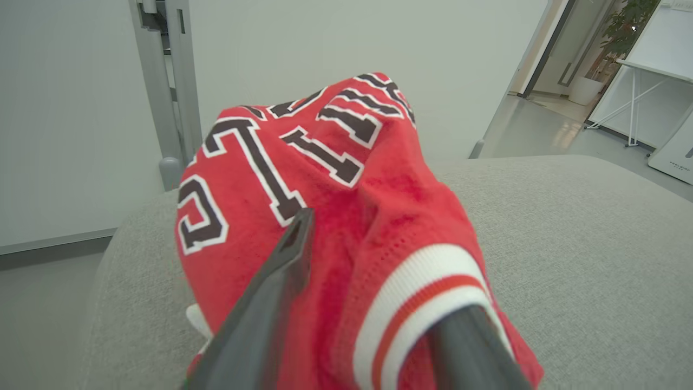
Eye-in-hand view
Operator: Camera-to-jersey at (x=325, y=162) range in centimeters?
Robot: 11.8
Operator: At what distance from the camera does pixel (x=249, y=203) appear in centimeters?
Robot: 11.0
Operator: Out of pixel (x=537, y=118) and pixel (x=124, y=262), which one is the farther away?
Robot: pixel (x=537, y=118)
Operator: Quick one: depth of pixel (x=123, y=155) in centimeters?
Robot: 49.3
Operator: From the camera's point of view, which is nearer: pixel (x=582, y=271) or pixel (x=98, y=336)?
Robot: pixel (x=98, y=336)
Operator: How far is pixel (x=542, y=65) from where the picture was taken in centimeters?
Robot: 315.1
Operator: Please determine how far apart the jersey at (x=325, y=162) and pixel (x=537, y=118) are. In centimeters, please.
Robot: 337.7
